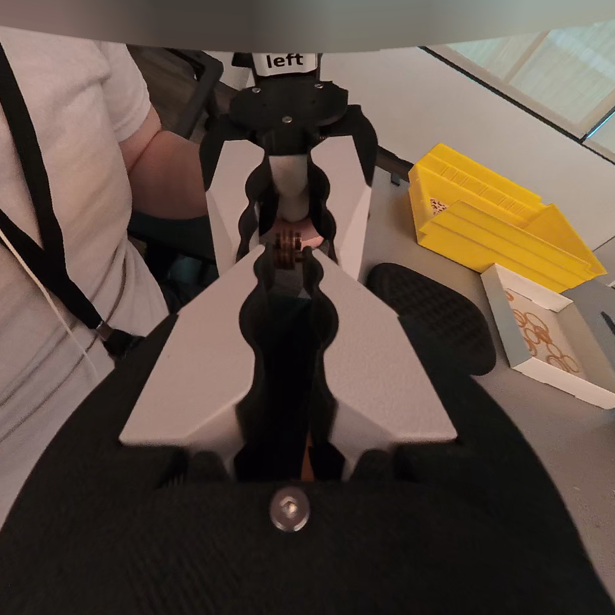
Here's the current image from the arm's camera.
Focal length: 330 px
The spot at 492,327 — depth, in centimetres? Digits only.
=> 50.2
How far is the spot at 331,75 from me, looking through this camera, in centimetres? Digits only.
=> 234.4
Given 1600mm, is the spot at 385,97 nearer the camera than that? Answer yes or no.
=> no
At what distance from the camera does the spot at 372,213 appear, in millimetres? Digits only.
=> 550
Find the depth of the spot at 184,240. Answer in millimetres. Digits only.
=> 489
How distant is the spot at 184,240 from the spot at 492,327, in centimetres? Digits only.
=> 47.8
